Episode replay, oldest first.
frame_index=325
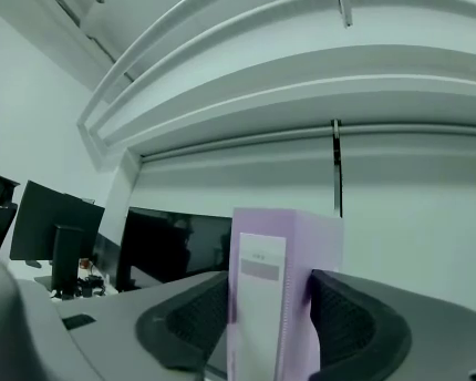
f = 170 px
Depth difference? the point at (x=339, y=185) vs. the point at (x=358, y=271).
14.6 cm
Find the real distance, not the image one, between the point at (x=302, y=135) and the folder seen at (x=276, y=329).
86.6 cm
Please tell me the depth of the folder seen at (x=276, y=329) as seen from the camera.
8.2 cm
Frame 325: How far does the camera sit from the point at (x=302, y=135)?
79.9 cm
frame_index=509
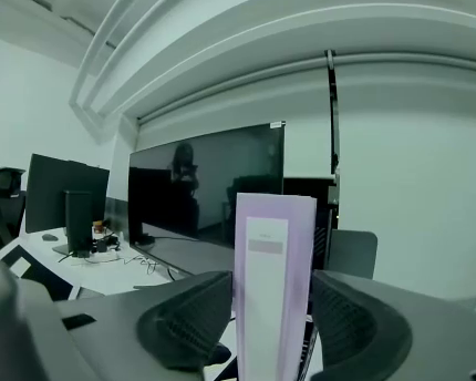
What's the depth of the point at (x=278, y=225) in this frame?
8.9 cm
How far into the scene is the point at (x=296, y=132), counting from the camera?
69.3 cm
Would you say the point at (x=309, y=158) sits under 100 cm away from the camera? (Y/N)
Y
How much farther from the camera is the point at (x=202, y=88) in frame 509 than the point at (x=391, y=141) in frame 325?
48.5 cm
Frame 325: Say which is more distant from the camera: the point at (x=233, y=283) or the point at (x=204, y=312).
The point at (x=233, y=283)
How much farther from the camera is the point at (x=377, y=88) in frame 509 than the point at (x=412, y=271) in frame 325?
11.7 cm
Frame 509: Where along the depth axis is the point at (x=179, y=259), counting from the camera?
43.9 cm
